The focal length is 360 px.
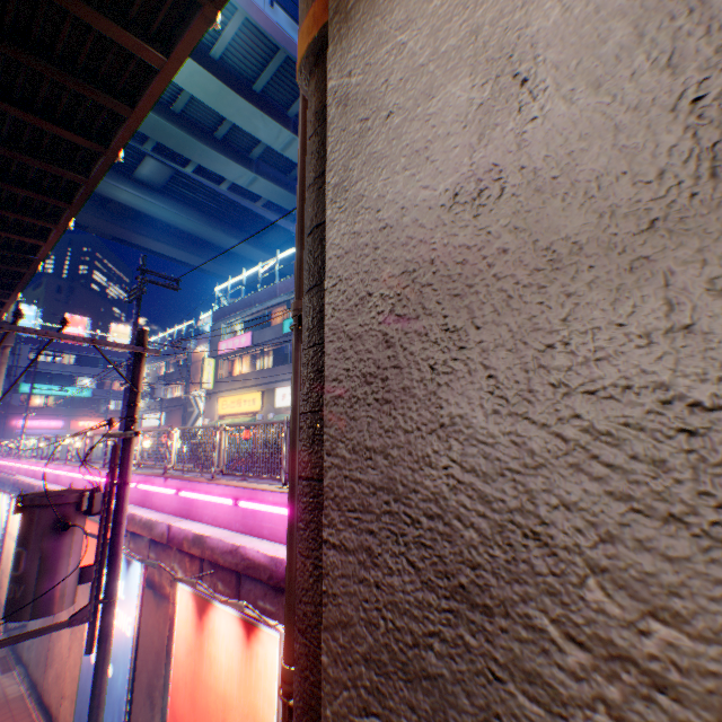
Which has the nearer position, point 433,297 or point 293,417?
point 433,297

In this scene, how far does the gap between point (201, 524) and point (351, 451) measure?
7.29m

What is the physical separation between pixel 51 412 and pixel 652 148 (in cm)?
6384

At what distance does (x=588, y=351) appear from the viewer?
0.94 metres

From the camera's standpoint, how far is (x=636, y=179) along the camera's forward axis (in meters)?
0.93

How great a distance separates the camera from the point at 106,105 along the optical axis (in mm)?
8148

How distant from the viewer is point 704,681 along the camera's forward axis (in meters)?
0.72

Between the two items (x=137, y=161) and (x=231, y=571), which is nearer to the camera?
(x=231, y=571)

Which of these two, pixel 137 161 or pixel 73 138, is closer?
pixel 73 138

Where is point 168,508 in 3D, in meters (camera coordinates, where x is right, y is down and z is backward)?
(-4.60, 3.52, -8.62)

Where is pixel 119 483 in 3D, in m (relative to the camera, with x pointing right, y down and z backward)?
(-4.13, 2.09, -6.16)

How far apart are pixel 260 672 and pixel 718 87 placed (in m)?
6.05

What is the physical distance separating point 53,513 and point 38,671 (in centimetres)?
1211

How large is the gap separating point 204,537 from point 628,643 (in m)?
7.10

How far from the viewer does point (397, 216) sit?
1.44 meters

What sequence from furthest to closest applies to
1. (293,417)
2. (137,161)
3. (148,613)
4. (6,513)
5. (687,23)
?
(137,161), (6,513), (148,613), (293,417), (687,23)

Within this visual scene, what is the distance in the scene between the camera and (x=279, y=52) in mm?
21562

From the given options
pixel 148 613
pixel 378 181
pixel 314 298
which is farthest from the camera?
pixel 148 613

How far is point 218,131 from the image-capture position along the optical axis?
2667 centimetres

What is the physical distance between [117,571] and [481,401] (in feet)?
23.9

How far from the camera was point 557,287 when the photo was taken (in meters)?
1.01

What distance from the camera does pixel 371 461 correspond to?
1.33m

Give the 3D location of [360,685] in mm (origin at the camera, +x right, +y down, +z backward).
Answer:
(-2, 1088, -1211)
